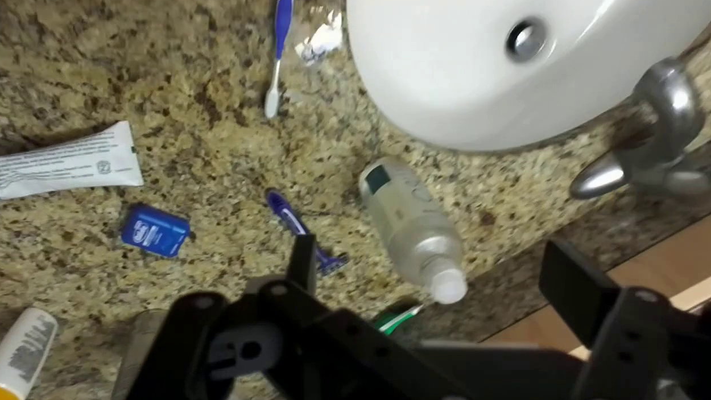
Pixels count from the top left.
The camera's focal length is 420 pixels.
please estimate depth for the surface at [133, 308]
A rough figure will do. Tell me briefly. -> 445 mm or so.
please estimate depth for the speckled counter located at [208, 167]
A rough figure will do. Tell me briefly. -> 377 mm or so.
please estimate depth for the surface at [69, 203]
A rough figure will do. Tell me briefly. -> 369 mm or so.
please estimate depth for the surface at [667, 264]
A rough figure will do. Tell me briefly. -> 419 mm or so.
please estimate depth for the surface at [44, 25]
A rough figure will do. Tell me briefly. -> 297 mm or so.
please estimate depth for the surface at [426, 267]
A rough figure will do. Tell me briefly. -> 296 mm or so.
